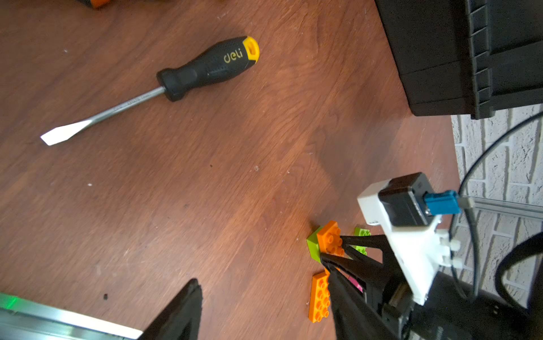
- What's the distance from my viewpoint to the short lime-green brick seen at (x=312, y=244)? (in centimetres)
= 26.1
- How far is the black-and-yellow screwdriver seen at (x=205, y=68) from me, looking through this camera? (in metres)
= 0.149
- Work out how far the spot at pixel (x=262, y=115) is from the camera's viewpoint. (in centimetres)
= 20.8
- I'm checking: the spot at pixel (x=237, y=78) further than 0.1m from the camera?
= Yes
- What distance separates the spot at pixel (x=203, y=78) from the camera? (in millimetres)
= 150
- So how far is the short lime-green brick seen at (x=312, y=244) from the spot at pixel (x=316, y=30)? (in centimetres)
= 26.0
